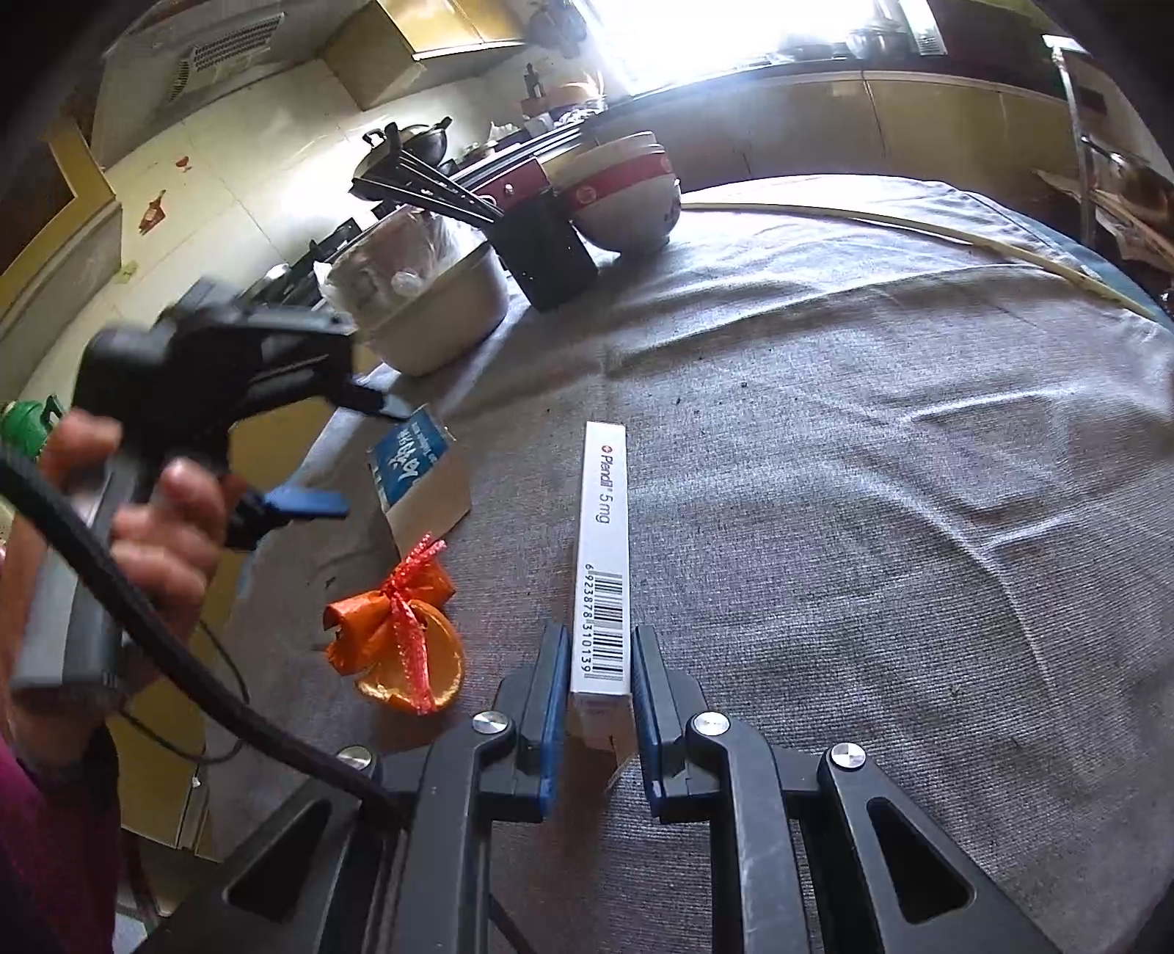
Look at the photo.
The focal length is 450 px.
Is it false that the orange wrapper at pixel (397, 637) sits right of the photo's centre?
Answer:
yes
To drag the orange wrapper toward the centre of the photo, which way should it be pulled, right or left?
Answer:
right
